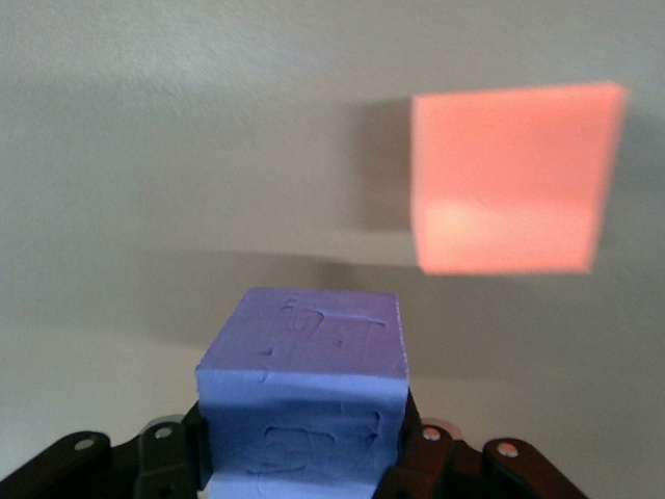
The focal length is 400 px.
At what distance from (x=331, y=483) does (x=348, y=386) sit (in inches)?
1.43

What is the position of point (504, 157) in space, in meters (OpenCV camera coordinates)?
(0.054, -0.031, 0.129)

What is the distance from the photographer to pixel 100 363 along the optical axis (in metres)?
0.26

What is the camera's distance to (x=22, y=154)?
0.700 ft

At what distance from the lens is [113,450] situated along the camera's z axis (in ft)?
0.36

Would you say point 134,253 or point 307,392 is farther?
point 134,253

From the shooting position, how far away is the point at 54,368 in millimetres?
265

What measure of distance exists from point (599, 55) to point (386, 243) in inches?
4.79

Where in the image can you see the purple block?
[303,400]

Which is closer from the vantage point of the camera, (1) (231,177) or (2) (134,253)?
(1) (231,177)

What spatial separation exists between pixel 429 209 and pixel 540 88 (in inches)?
3.46

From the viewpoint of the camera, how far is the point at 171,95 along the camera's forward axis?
193 mm

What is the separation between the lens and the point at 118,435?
0.28m

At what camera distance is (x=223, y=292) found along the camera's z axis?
0.23m

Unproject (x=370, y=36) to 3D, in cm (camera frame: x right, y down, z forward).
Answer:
(1.5, -9.5, 17.5)

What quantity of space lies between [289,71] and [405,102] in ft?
0.18

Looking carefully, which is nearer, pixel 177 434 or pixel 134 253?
pixel 177 434

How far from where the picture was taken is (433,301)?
0.708 feet
